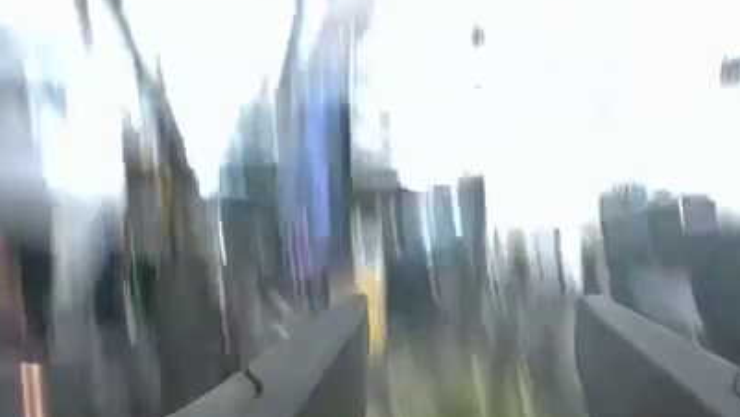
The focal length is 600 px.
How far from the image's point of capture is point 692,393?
0.065 m

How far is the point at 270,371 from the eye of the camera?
3.00 inches

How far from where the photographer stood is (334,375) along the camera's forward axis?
0.078 m

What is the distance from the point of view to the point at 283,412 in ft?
0.210

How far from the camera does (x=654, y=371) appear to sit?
74mm

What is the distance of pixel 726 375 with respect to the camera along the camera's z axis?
2.72 inches

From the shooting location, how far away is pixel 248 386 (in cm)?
7.0
